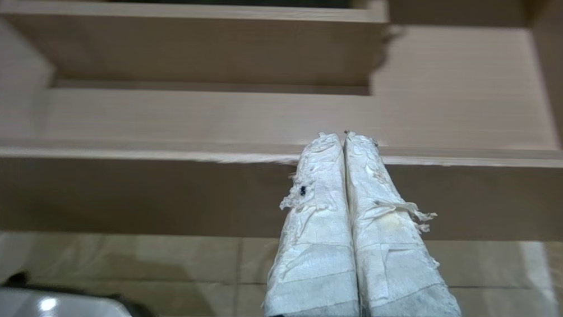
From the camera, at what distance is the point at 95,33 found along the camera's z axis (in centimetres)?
43.0

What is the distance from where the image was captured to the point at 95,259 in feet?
2.181

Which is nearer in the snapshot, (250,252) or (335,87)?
(335,87)

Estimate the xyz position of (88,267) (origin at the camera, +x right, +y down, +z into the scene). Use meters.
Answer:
(-0.339, 0.194, 0.659)

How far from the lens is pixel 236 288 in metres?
0.625

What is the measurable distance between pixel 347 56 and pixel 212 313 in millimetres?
466

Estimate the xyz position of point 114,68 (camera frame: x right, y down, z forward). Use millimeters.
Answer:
(-215, -116, 487)

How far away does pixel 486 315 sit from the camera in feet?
1.897

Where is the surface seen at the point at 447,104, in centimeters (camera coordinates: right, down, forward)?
(22.0, -7.2, 46.3)

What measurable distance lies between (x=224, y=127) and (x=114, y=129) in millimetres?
141

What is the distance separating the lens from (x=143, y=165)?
0.250 meters

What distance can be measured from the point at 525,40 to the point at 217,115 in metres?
0.452

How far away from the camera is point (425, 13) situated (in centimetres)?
52.9

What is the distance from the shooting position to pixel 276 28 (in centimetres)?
40.2

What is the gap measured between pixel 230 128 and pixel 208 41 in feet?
0.351

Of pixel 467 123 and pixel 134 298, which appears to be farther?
pixel 134 298

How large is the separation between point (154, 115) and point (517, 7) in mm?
553

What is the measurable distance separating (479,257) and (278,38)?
52.1 centimetres

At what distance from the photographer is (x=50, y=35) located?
0.438m

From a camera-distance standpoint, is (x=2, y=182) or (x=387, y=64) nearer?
(x=2, y=182)

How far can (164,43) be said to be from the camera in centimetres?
43.7

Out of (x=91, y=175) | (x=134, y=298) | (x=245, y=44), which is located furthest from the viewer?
(x=134, y=298)

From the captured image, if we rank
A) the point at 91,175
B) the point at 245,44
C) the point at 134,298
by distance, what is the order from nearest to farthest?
the point at 91,175, the point at 245,44, the point at 134,298
